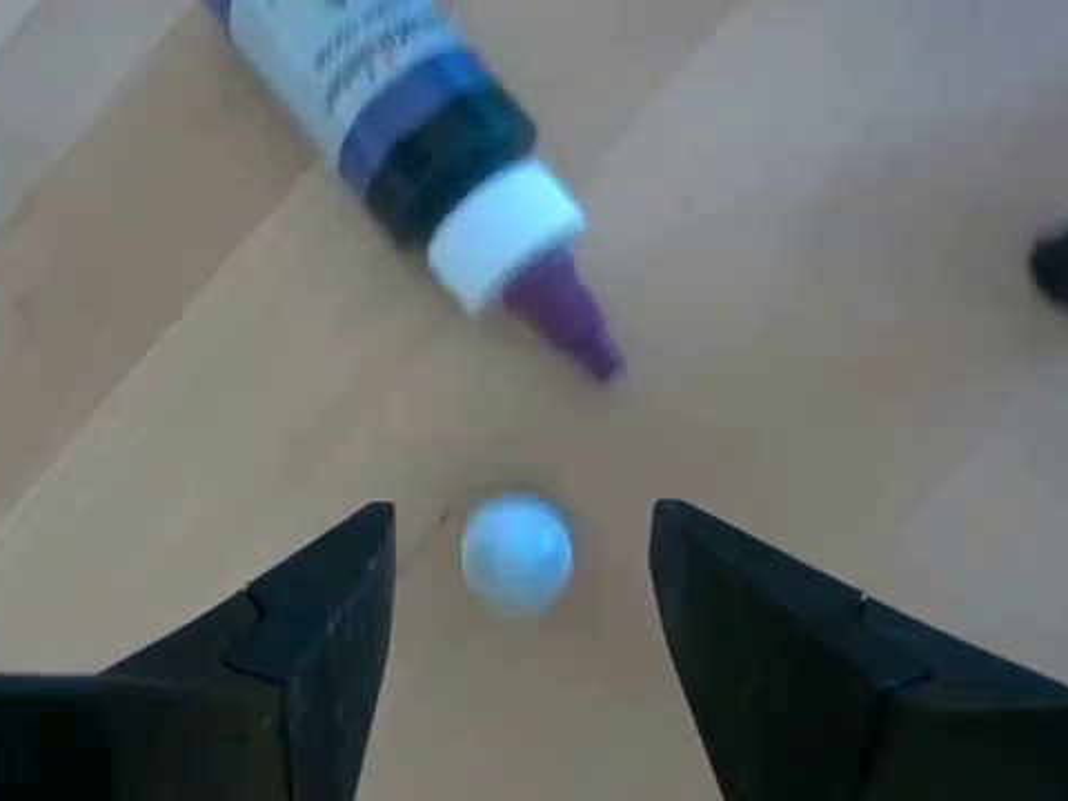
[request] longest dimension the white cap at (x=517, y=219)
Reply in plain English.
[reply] Approximately 1 inch.
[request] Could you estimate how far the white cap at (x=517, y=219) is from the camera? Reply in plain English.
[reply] Roughly 5 inches.
